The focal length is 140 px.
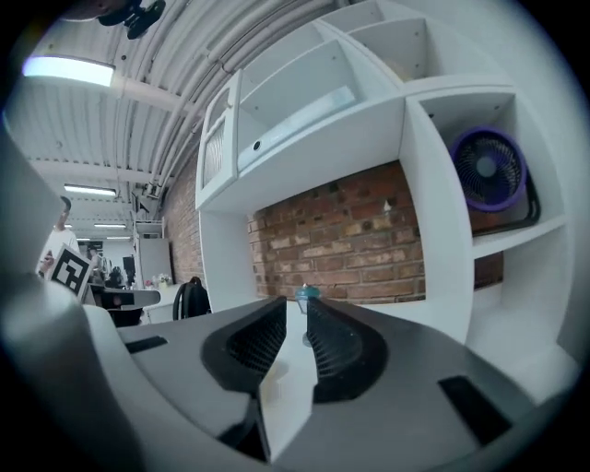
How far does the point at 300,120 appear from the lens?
0.242m

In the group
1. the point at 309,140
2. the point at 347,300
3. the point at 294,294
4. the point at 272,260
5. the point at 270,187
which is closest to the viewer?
the point at 309,140

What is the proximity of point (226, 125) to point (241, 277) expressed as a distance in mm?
632

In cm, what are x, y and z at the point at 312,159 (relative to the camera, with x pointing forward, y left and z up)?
(33.0, -4.0, 18.3)

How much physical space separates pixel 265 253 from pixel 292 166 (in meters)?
0.505

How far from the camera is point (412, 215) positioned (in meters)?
0.386

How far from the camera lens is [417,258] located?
0.377m

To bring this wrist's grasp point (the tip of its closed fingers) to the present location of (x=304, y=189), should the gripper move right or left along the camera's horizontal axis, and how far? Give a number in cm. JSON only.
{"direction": "right", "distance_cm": 3.8}

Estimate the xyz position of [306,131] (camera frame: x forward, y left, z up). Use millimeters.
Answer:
(241, -20, 199)

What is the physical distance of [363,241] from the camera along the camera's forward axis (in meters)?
0.477

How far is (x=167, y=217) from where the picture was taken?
232.5cm

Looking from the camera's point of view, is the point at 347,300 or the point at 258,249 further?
the point at 258,249

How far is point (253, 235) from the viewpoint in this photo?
2.577 feet

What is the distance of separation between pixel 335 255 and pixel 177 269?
8.281ft

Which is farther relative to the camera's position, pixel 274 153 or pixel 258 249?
pixel 258 249

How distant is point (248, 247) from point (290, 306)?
1.156 feet

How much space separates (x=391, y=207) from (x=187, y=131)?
2113mm

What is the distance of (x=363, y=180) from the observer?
472mm

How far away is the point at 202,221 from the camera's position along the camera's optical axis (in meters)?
0.509

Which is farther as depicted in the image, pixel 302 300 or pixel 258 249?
pixel 258 249

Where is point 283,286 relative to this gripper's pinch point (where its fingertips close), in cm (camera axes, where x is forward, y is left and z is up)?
(56.1, 5.8, -22.0)

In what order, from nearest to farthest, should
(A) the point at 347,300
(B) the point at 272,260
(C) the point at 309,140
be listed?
(C) the point at 309,140
(A) the point at 347,300
(B) the point at 272,260

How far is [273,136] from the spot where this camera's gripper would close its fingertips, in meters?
0.325

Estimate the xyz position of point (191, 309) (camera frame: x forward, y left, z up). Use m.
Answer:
(0.664, 0.639, -0.473)

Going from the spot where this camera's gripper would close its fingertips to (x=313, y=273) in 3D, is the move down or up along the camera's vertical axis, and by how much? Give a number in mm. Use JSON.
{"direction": "down", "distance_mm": 126}

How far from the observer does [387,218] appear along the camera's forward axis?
432mm

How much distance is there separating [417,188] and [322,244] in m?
0.385
